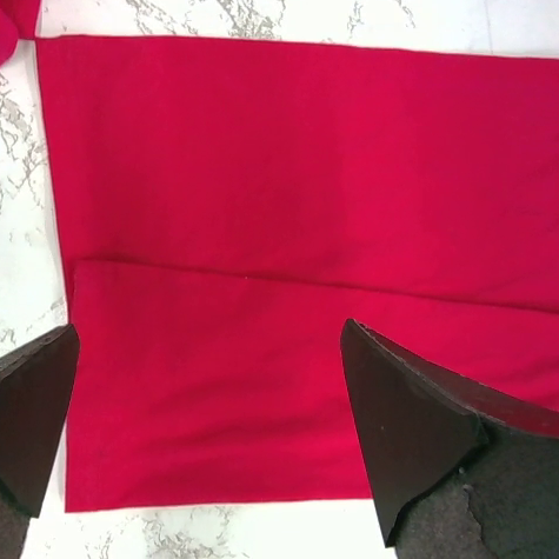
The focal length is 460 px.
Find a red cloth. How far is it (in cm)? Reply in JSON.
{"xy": [265, 193], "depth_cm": 29.5}
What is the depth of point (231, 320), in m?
0.292
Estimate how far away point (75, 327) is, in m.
0.279
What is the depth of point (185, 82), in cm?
28.8
